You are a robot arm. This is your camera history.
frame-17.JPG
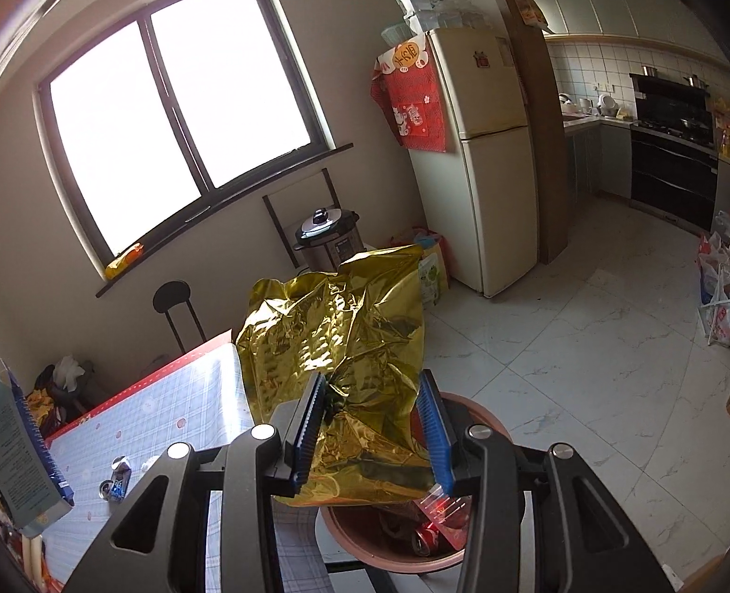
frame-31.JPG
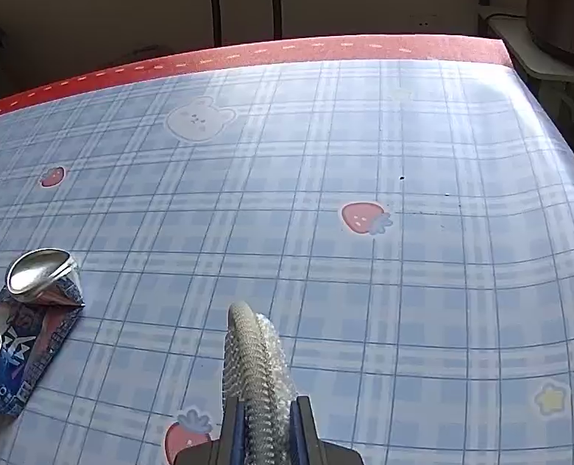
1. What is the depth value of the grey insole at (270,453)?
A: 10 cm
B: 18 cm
A
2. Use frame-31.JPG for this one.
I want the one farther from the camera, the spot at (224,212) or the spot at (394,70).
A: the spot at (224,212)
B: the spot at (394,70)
B
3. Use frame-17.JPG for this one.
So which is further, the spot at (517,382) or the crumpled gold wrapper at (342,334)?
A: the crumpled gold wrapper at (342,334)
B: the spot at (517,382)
B
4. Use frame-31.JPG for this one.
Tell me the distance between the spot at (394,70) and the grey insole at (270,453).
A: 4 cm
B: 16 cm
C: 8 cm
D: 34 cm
D
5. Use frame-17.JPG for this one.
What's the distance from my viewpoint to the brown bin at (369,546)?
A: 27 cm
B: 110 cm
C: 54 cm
A
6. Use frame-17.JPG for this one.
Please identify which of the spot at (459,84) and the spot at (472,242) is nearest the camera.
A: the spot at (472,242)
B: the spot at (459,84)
B
